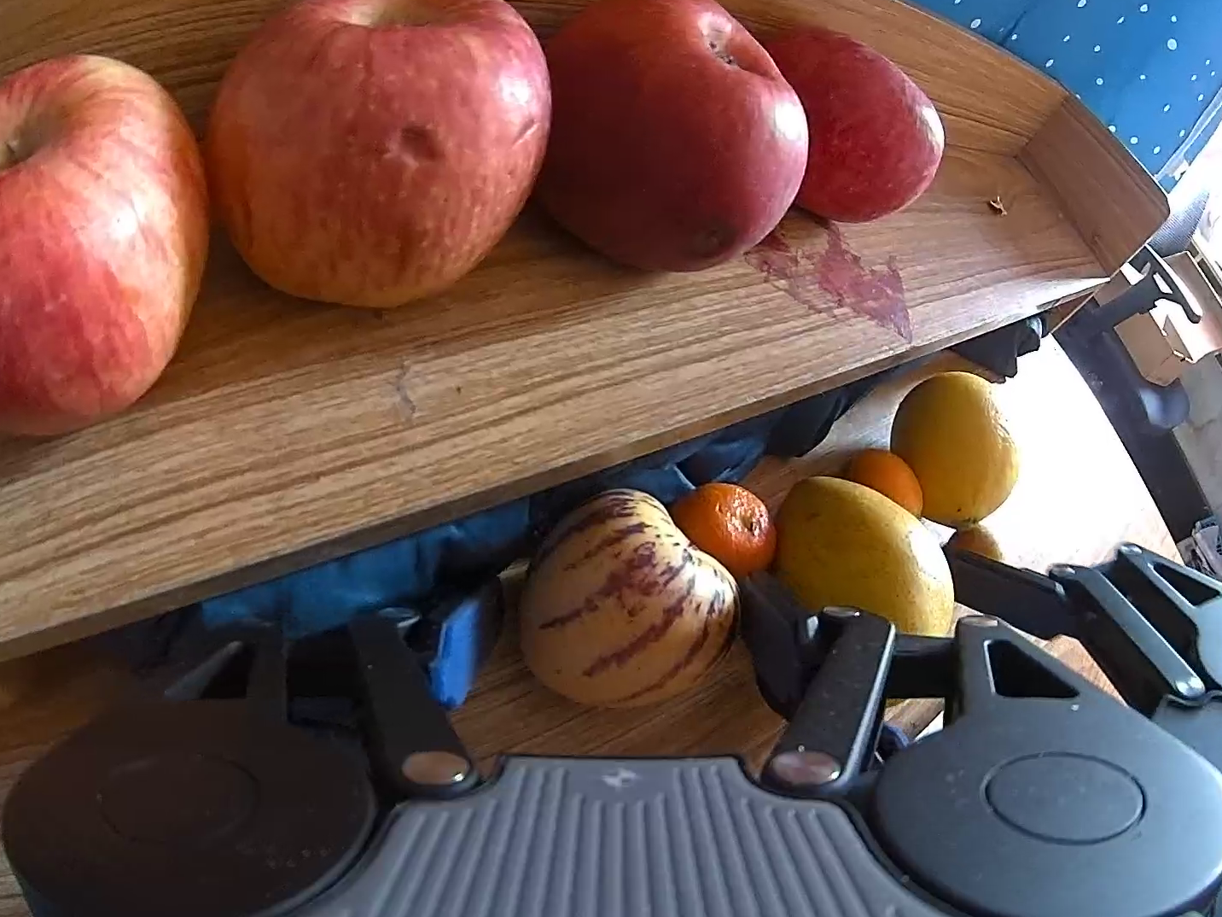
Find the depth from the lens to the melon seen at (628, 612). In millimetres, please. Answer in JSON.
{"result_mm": 132}
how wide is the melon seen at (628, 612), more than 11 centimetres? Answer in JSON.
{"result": false}
